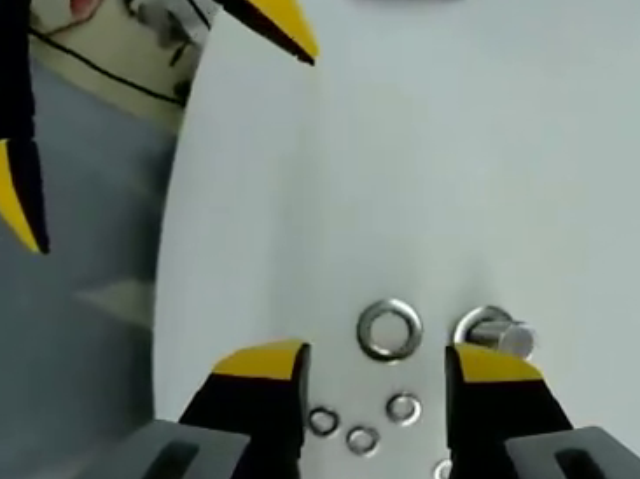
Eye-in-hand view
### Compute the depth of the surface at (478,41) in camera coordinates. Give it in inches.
9.1 in.

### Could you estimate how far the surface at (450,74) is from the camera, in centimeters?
Looks like 22.9 cm.

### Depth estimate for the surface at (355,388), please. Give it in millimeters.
Maybe 197 mm.

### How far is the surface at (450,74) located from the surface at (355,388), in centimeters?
roughly 21.5 cm

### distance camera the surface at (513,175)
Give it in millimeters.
Its depth is about 205 mm.

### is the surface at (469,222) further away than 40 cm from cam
no

